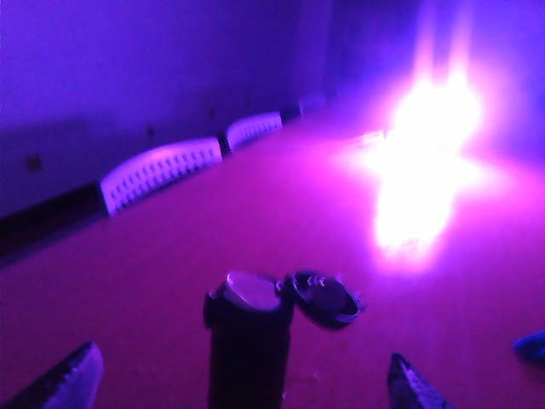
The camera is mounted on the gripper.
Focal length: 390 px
**Question:** what is distance of the spot at pixel (394, 212) to the camera
A rough figure will do.
**Answer:** 99 cm

**Question:** Where along the depth axis is the spot at pixel (197, 339), counting from the camera? A rough figure will do.
**Answer:** 53 cm

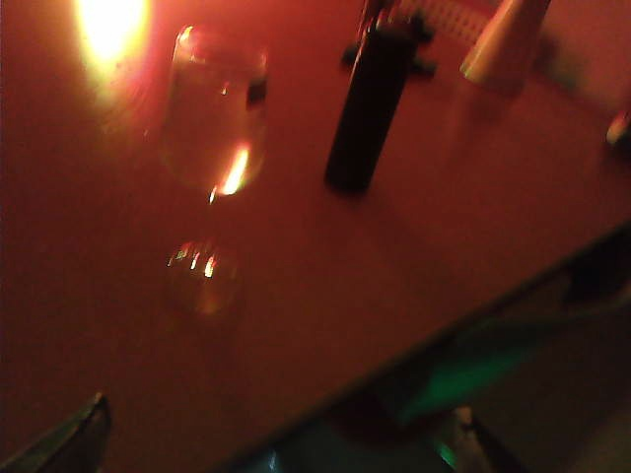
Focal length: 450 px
**Question:** what is distance of the spot at pixel (4, 371) to the camera
A rough figure will do.
**Answer:** 33 cm

**Question:** Where along the depth axis is the spot at pixel (304, 414), counting from the camera? A rough figure will do.
**Answer:** 36 cm

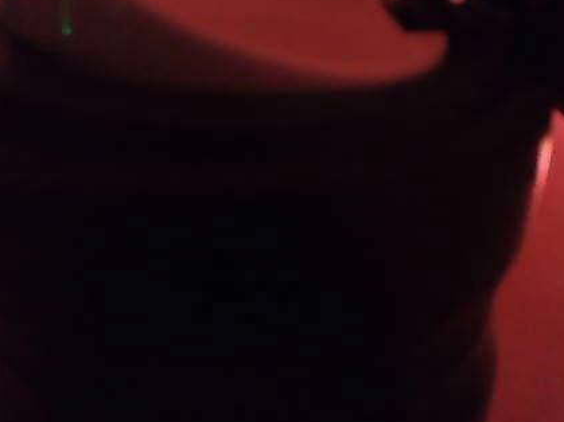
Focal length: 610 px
**Question:** what is distance of the spot at pixel (544, 316) to the camera
A rough figure will do.
**Answer:** 48 cm

**Question:** Where along the depth axis is the spot at pixel (560, 359), counting from the camera? A rough figure will do.
**Answer:** 43 cm

